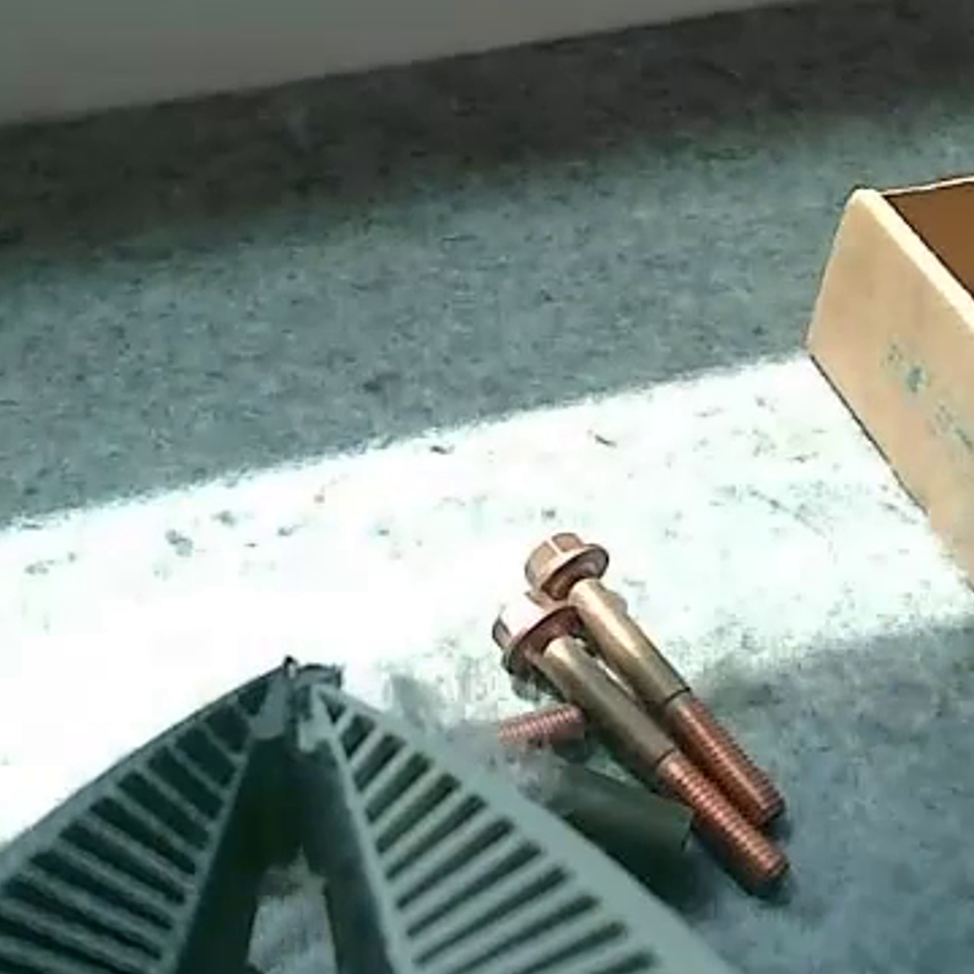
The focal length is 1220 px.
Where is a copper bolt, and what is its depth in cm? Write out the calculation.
Position in the image: (569, 566)
Edges: (543, 541), (783, 802)
Apparent span = sqrt((783 - 543)^2 + (802 - 541)^2) = 355 px
Physical span ≈ 7.2 cm
Distance = focal length * physical span / apparent span = 1220 * 7.2 / 355 = 24.7 cm
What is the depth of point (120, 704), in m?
0.262
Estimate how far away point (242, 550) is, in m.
0.292
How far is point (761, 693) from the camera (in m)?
0.261
